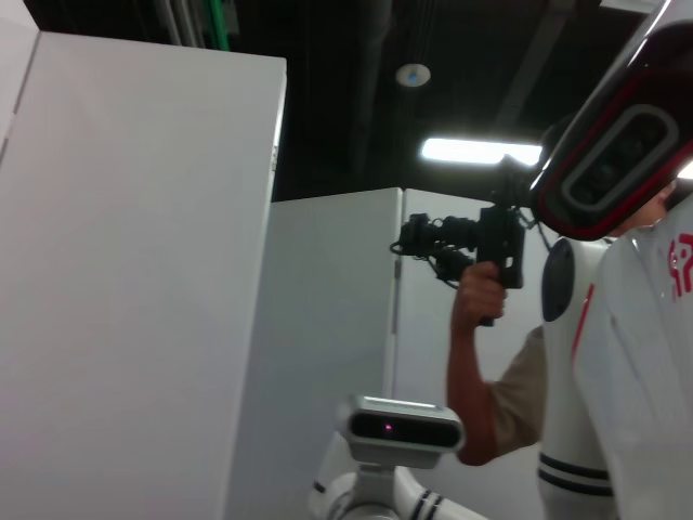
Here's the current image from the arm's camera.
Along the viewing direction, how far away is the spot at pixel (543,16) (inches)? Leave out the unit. 128.8
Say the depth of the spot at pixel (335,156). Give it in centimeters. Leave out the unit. 457.4
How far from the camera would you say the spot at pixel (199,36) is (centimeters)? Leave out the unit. 251.3
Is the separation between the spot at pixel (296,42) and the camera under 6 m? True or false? True.
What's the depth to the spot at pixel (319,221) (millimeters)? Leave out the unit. 1645
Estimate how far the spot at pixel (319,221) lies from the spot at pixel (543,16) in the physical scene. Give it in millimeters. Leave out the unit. 2230
